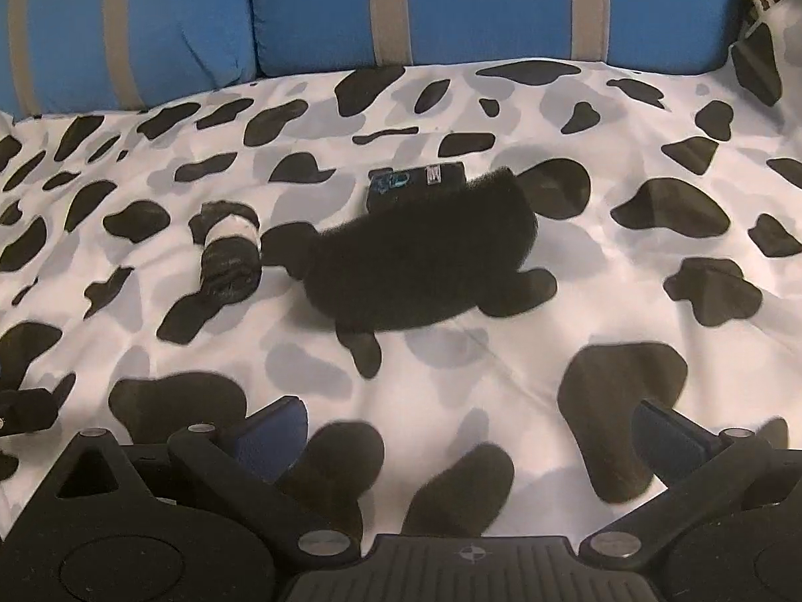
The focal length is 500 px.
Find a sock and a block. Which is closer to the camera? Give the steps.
Sock: at (231, 253), depth: about 30.1 cm
Block: at (422, 266), depth: about 26.6 cm
Compare the depths: 26.6 < 30.1
Closer: block
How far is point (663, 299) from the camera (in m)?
0.28
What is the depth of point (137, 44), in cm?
48.6
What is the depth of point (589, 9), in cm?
46.8
